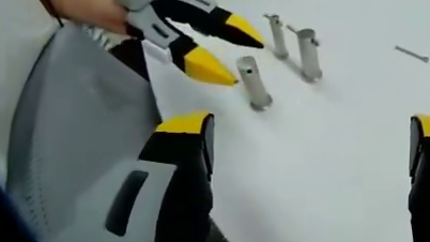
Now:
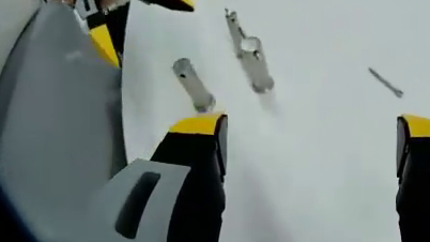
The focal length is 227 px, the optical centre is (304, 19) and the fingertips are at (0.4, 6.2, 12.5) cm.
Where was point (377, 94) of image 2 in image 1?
[408, 63]
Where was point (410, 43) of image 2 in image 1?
[420, 23]
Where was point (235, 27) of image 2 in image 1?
[280, 27]
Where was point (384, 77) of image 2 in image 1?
[410, 50]
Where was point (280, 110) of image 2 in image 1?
[334, 92]
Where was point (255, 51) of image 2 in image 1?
[312, 40]
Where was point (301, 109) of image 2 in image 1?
[351, 87]
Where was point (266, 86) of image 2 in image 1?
[316, 76]
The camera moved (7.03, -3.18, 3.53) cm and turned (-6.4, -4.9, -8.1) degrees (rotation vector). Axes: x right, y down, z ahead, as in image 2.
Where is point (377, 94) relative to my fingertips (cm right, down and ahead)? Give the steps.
Match in image 1: (408, 63)
Lens distortion: too large to triangulate
Estimated depth ≈ 22.3 cm
Right of the camera ≈ 7.7 cm
Down from the camera ≈ 7.9 cm
From the fingertips = (right, down, depth) - fingertips = (7.7, 7.9, 22.3) - (0.4, 6.2, 12.5) = (7.3, 1.7, 9.8) cm
Between the fingers? no
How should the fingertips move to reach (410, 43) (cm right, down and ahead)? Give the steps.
Match in image 1: (420, 23)
Lens distortion: too large to triangulate
Estimated depth ≈ 27.9 cm
Right of the camera ≈ 14.1 cm
Down from the camera ≈ 3.2 cm
From the fingertips = (right, down, depth) - fingertips = (14.1, 3.2, 27.9) - (0.4, 6.2, 12.5) = (13.7, -3.0, 15.4) cm
Between the fingers? no
